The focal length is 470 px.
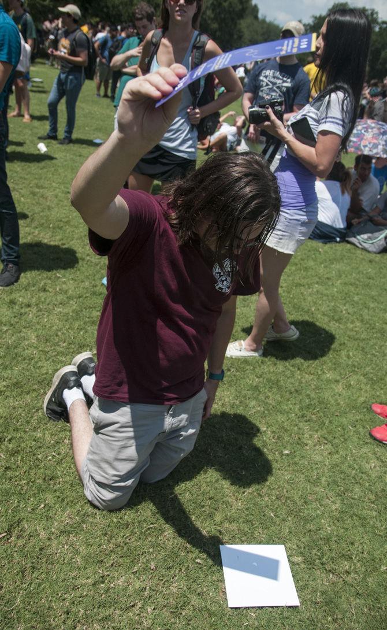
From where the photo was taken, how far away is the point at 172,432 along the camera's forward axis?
2264 millimetres

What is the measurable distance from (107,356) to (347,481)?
168 centimetres

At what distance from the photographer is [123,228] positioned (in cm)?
139

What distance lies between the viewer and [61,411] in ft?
8.84

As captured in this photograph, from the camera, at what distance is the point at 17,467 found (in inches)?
94.3

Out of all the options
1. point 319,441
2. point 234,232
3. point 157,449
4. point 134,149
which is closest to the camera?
point 134,149

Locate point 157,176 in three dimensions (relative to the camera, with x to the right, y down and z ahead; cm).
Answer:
(-27, -105, 357)

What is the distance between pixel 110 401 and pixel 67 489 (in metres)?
0.61

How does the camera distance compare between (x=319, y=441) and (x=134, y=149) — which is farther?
(x=319, y=441)

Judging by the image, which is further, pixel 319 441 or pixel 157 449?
pixel 319 441

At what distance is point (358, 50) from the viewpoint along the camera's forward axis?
2.56 meters

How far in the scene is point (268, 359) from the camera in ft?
12.1

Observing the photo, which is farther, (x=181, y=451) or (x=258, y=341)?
(x=258, y=341)

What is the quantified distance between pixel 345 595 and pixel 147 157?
297cm

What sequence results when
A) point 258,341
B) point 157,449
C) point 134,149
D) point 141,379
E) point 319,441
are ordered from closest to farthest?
point 134,149 < point 141,379 < point 157,449 < point 319,441 < point 258,341

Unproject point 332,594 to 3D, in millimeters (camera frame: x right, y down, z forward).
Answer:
(638, 1277, 2150)

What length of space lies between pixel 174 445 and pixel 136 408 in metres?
0.39

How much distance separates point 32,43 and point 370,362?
820 centimetres

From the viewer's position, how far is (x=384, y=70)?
60031mm

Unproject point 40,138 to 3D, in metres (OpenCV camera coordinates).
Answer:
(-2.72, -3.14, 8.37)

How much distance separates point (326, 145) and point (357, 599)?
234 cm

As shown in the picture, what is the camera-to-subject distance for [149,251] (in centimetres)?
169

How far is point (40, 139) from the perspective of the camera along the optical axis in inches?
328
